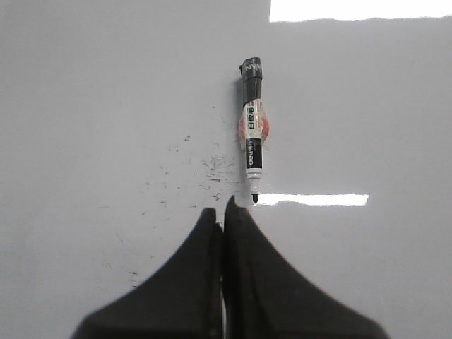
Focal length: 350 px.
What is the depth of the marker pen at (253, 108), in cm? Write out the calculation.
True size: about 13.5 cm
Opposite edges: (253, 57), (253, 201)
Apparent size = 201 - 57 = 144 px
Depth = focal length * true size / apparent size = 350 * 13.5 / 144 = 32.8 cm
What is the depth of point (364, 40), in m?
0.361
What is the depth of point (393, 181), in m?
0.334
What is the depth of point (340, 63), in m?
0.356
